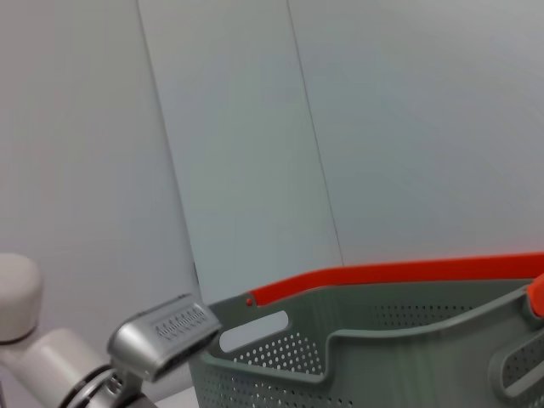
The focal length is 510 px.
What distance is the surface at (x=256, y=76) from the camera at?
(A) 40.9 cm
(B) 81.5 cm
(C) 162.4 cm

(B) 81.5 cm

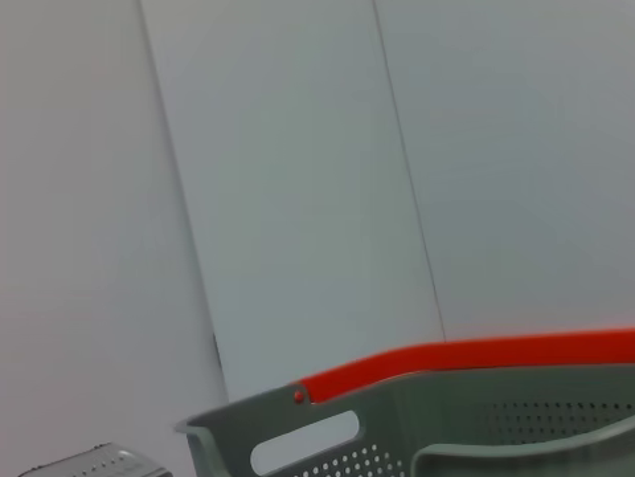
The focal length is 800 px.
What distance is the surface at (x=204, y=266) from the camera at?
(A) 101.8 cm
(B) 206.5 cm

(A) 101.8 cm

